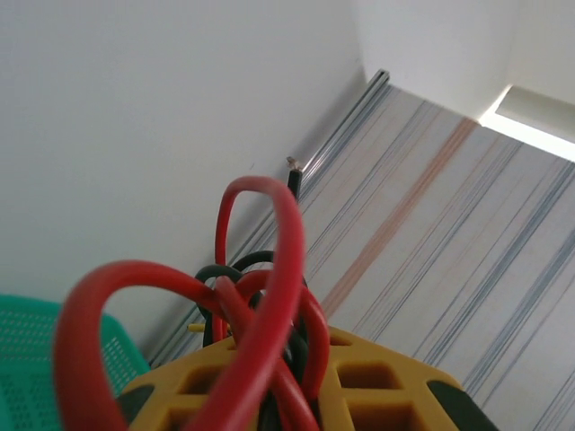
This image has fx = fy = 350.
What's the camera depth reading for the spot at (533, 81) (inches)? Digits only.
80.7
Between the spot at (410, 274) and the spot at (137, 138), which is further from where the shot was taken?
spot at (410, 274)
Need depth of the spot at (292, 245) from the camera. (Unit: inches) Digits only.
2.6
